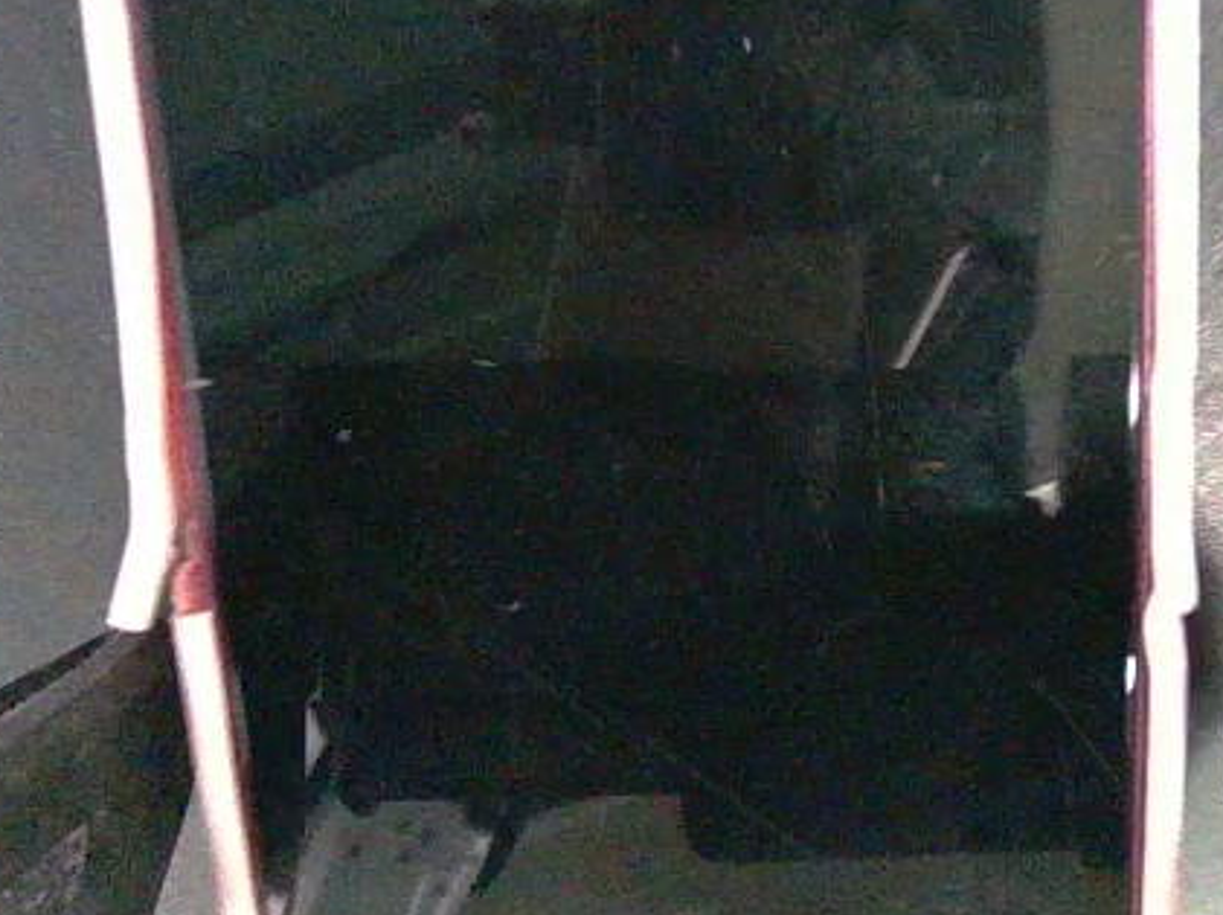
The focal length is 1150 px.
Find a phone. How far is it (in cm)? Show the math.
Position in the image: (646, 111)
Edge pixels: (120, 335), (1195, 335)
Span in pixels = 1195 − 120 = 1075 px
Actual span ≈ 8.4 cm
Depth = focal length × actual span / span in pixels = 1150 × 8.4 / 1075 = 9.0 cm
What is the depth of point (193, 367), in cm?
8.8
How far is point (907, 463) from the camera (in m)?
0.09
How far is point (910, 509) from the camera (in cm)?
9.1
